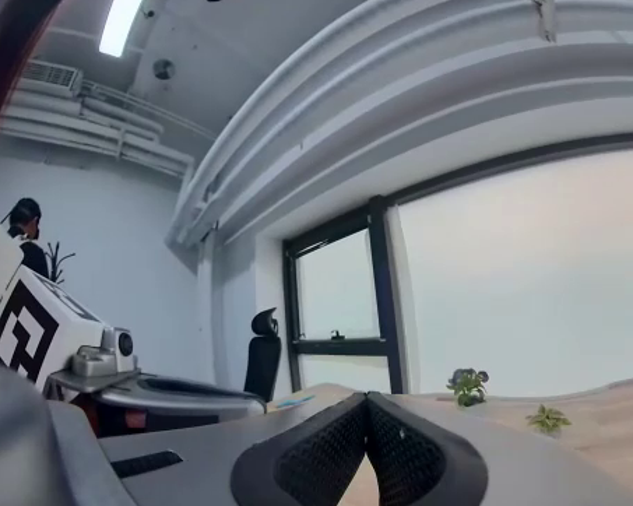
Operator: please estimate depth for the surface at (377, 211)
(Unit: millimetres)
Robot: It's 1226 mm away.
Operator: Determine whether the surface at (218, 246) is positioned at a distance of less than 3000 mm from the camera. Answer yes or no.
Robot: yes
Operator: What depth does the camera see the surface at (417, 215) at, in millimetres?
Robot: Its depth is about 1136 mm.
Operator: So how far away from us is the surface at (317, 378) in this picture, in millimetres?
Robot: Estimated at 1379 mm.
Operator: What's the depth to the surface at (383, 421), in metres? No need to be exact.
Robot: Looks like 0.07 m.
